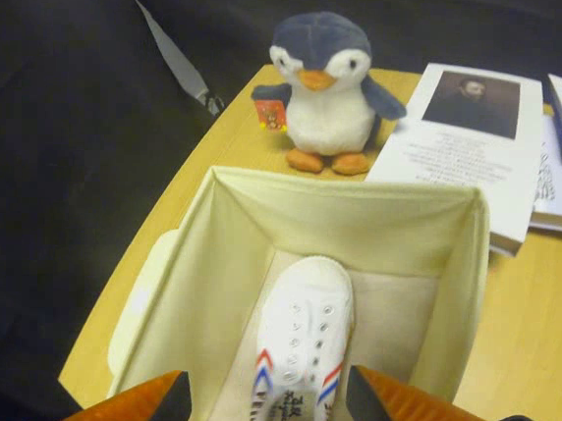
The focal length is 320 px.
Between the plush penguin at (x=325, y=95) and the open storage box at (x=218, y=276), the nearer to the camera turns out to be the open storage box.
A straight line from the open storage box at (x=218, y=276) to point (x=131, y=323) would be 21.8cm long.
Looking through the camera, point (x=229, y=378) is about 28.8cm away.
The nearer to the camera, of point (x=148, y=122) and point (x=461, y=394), is point (x=461, y=394).
Point (x=159, y=30) sits 70.9cm from the camera.
distance from point (x=126, y=307) to the plush penguin at (x=325, y=95) is roughly 39.4cm
The image puts point (x=14, y=334) at a depth of 57.7cm.
The distance between the lens and point (x=131, y=323) is 37.2cm.
